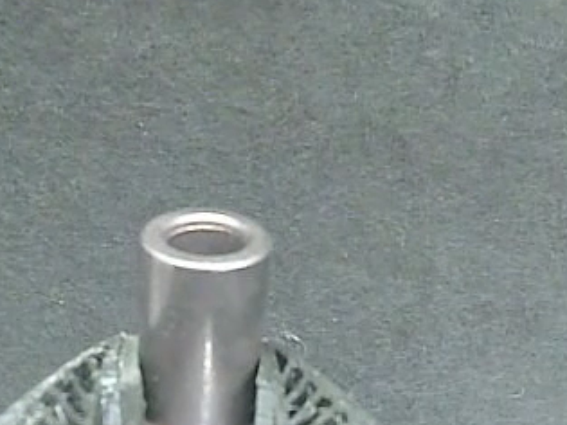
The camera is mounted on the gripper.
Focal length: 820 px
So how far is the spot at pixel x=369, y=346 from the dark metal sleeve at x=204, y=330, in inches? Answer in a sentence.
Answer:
From the spot at pixel x=369, y=346 to the dark metal sleeve at x=204, y=330 it is 5.0 in.
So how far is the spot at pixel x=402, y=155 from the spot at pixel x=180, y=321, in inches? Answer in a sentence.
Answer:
From the spot at pixel x=402, y=155 to the spot at pixel x=180, y=321 it is 5.2 in.
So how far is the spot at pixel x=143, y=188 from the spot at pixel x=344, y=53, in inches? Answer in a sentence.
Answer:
From the spot at pixel x=143, y=188 to the spot at pixel x=344, y=53 it is 2.7 in.
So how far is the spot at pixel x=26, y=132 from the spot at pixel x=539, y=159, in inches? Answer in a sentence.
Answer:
From the spot at pixel x=26, y=132 to the spot at pixel x=539, y=159 it is 5.7 in.
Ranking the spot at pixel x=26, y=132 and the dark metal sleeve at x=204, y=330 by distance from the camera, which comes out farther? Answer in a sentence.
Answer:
Of the pair the spot at pixel x=26, y=132 and the dark metal sleeve at x=204, y=330, the one farther out is the spot at pixel x=26, y=132.
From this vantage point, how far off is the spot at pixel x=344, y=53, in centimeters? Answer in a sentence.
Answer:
The spot at pixel x=344, y=53 has a depth from the camera of 23.4 cm.
